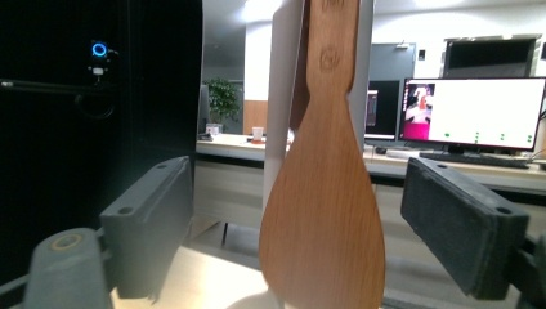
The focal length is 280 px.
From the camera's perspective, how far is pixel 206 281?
1.647 feet

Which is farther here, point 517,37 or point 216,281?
point 517,37

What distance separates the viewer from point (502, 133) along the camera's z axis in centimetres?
135.6

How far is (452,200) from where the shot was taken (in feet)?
0.251

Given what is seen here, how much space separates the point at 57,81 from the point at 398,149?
1748 mm

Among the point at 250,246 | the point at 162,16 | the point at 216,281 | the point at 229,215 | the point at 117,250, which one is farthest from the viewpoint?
the point at 250,246

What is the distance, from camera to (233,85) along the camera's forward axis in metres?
4.708

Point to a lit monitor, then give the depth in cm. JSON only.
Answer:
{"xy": [473, 112], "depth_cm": 140.1}

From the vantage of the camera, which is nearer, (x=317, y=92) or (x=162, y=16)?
(x=317, y=92)

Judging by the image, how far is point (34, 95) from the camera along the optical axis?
1.114 metres

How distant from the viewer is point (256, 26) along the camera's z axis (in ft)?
14.613

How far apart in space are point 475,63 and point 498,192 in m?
3.496

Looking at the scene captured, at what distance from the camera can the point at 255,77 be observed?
4.560m

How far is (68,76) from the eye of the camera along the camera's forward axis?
1.231m

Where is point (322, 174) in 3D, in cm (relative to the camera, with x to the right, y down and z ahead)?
(2.8, 1.1, 15.2)

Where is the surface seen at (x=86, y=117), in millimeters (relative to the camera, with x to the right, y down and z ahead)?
(-884, -174, 1327)

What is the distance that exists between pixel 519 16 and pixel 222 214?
13.800 feet

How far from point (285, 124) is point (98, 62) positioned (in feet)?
4.882
